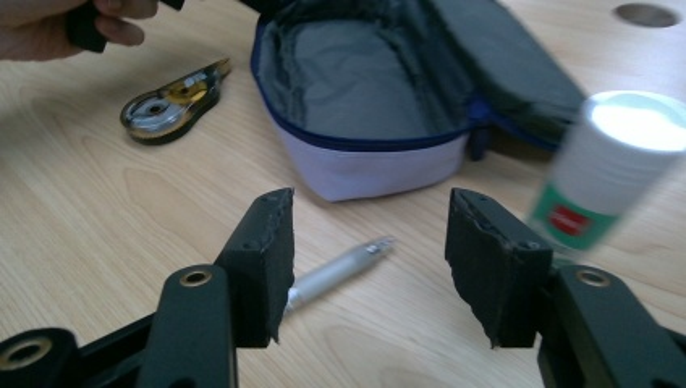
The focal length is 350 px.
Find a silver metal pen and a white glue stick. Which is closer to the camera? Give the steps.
Silver metal pen: at (340, 269), depth ≈ 16.7 cm
White glue stick: at (604, 172), depth ≈ 9.6 cm
Compare the depths: 9.6 < 16.7
Closer to the camera: white glue stick
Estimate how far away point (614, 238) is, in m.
0.17
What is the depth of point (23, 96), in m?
0.30
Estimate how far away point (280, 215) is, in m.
0.08
